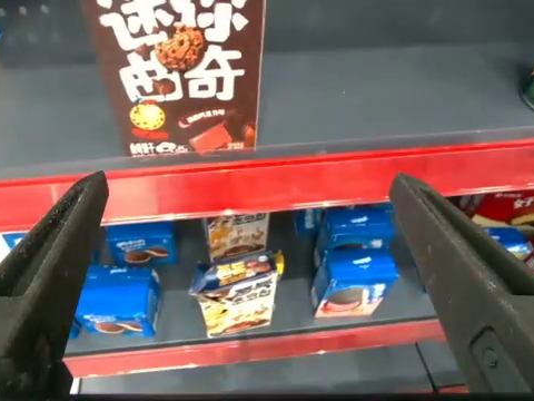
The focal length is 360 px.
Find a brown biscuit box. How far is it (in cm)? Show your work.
Location: (181, 72)
Edge pixels: (104, 78), (259, 78)
Size in the image = 259 − 104 = 155 px
Actual size ≈ 9.0 cm
Distance from the camera = focal length × actual size ÷ size in the image = 360 × 9.0 ÷ 155 = 20.9 cm
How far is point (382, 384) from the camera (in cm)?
88.0
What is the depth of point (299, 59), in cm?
33.0
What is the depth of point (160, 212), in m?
0.269
